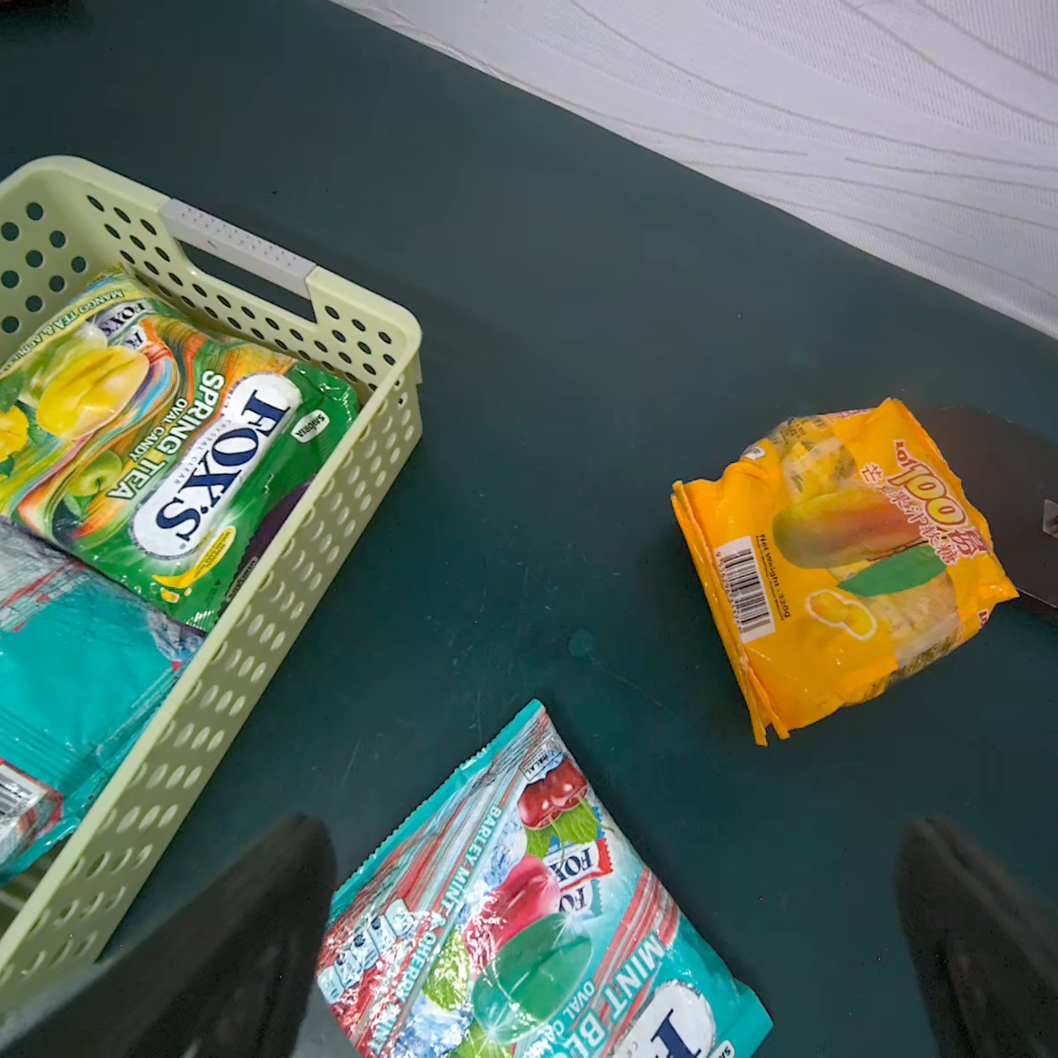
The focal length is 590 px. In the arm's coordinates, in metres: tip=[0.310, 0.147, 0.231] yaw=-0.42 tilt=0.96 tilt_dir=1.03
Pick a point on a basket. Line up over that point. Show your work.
Basket: pixel (42, 923)
Going straight down, the gripper lands at: (529, 852)
Offset right in the image ~ -0.158 m
Offset up in the image ~ -0.020 m
Image right, in the arm's axes = (cos(yaw), sin(yaw)) = (cos(-0.42), sin(-0.42)) = (0.913, -0.408)
Image up, in the arm's axes = (-sin(yaw), cos(yaw)) = (0.408, 0.913)
Move = offset right * image right + offset up * image up = -0.158 * (0.913, -0.408) + (-0.020) * (0.408, 0.913) = (-0.152, 0.046) m
Goal = tip + move = (0.310, 0.147) + (-0.152, 0.046) = (0.158, 0.193) m
Distance to move = sqrt((-0.152)**2 + 0.046**2) = 0.159 m
Lined up before moving (within 0.02 m)? 0.159 >= 0.02, so no
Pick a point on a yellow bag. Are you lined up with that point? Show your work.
Yellow bag: pixel (853, 578)
Going straight down, the gripper lands at: (529, 852)
Offset right in the image ~ 0.162 m
Offset up in the image ~ 0.124 m
Image right, in the arm's axes = (cos(yaw), sin(yaw)) = (cos(-0.42), sin(-0.42)) = (0.913, -0.408)
Image up, in the arm's axes = (-sin(yaw), cos(yaw)) = (0.408, 0.913)
Move = offset right * image right + offset up * image up = 0.162 * (0.913, -0.408) + 0.124 * (0.408, 0.913) = (0.198, 0.047) m
Goal = tip + move = (0.310, 0.147) + (0.198, 0.047) = (0.508, 0.194) m
Distance to move = sqrt(0.198**2 + 0.047**2) = 0.204 m
Lined up (within 0.02 m)? 0.204 >= 0.02, so no
